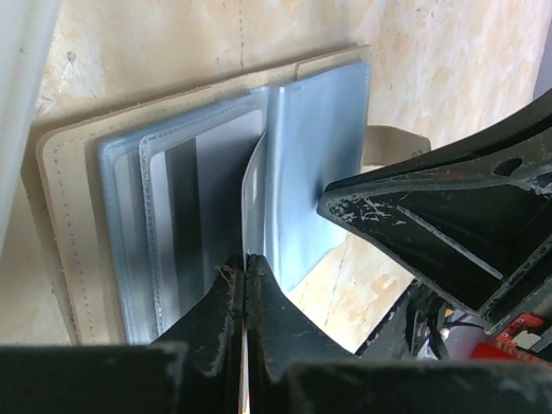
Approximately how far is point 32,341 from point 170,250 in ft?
0.15

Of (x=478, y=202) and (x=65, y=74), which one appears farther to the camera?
(x=478, y=202)

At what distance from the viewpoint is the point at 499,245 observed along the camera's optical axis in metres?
0.18

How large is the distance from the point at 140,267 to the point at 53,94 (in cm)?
5.3

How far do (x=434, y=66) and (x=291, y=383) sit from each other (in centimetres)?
29.3

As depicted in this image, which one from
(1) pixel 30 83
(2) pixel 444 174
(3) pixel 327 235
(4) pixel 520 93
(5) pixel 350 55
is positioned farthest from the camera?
(4) pixel 520 93

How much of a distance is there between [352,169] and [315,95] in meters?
0.05

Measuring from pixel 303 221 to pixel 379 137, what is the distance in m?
0.06

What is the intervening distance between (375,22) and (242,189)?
116 mm

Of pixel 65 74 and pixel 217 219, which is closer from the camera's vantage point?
pixel 65 74

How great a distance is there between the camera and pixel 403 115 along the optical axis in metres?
0.28

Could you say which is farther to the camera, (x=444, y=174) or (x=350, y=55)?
(x=350, y=55)

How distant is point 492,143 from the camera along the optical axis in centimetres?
17.3

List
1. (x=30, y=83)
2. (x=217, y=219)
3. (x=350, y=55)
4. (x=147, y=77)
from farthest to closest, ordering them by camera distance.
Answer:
(x=350, y=55) → (x=217, y=219) → (x=147, y=77) → (x=30, y=83)

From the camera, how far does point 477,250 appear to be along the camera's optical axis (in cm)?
18.1

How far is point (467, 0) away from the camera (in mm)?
304

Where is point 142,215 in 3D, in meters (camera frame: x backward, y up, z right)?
(-0.123, -0.002, -0.037)

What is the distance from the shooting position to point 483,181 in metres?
0.16

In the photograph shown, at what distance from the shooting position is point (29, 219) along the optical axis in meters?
0.11

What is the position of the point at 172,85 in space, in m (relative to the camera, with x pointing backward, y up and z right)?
(-0.134, 0.036, -0.031)

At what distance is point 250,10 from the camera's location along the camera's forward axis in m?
0.15

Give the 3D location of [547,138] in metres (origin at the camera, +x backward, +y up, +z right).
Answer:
(-0.152, 0.022, 0.087)

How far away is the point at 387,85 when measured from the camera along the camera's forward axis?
0.25m
